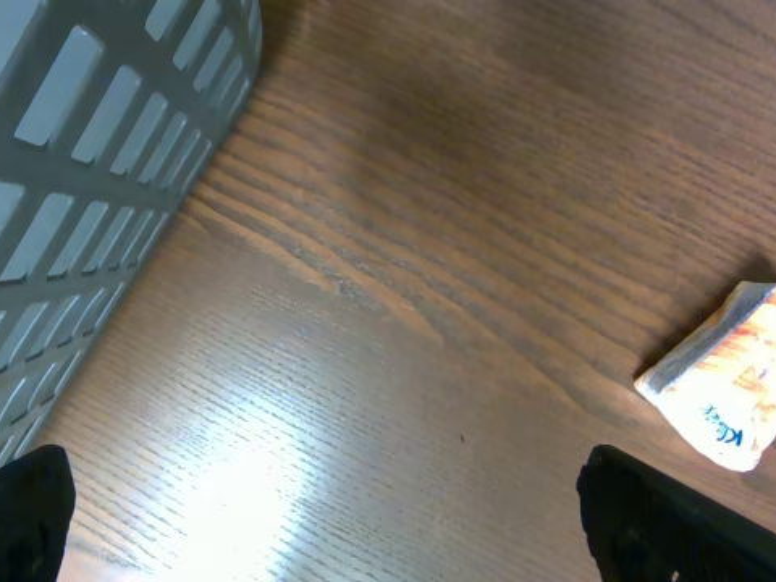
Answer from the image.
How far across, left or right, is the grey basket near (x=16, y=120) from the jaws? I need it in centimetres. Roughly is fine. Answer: left: 6
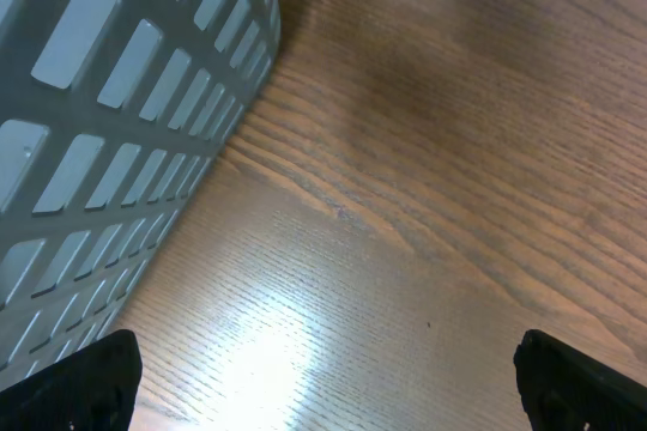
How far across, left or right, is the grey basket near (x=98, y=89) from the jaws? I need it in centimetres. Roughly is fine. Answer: left: 6
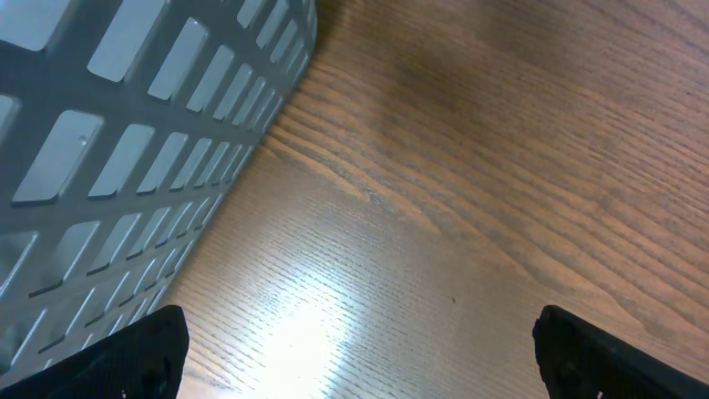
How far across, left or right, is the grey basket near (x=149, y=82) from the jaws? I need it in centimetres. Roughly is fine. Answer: left: 6
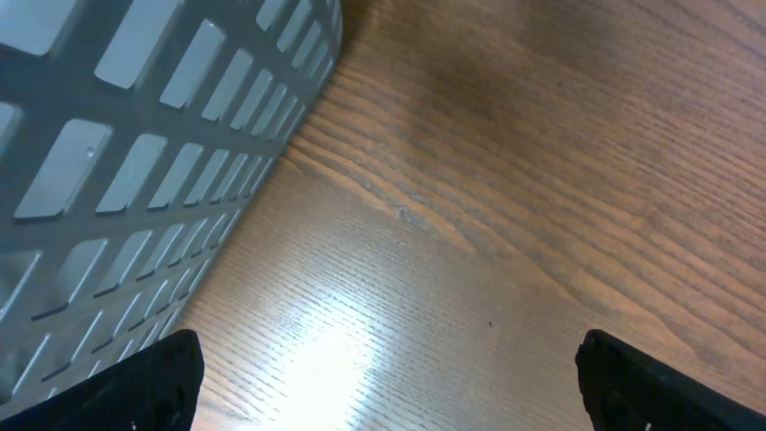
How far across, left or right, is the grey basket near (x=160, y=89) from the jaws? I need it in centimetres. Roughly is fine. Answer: left: 6
